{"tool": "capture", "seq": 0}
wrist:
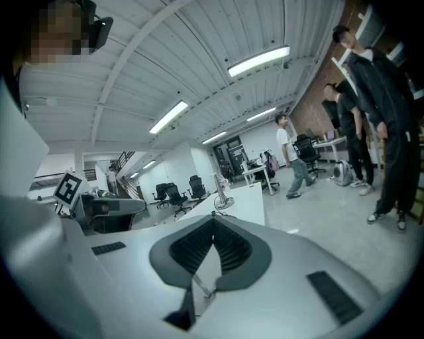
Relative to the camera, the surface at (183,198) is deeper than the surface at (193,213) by 2.7 metres.
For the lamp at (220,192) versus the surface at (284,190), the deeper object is the surface at (284,190).
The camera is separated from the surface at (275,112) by 3.8 metres.
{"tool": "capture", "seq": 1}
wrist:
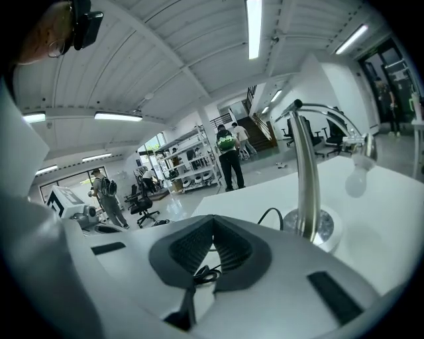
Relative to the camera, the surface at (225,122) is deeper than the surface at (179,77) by 2.8 metres.
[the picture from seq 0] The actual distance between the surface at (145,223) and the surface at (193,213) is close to 3.3 metres.
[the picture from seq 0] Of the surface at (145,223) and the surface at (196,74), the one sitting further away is the surface at (145,223).
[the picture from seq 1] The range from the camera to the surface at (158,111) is 2.6 metres.
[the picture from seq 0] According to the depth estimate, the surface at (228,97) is 2.5 metres from the camera.
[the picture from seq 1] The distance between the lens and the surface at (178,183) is 3.5 metres.
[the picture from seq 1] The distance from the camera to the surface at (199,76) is 1.9 metres.
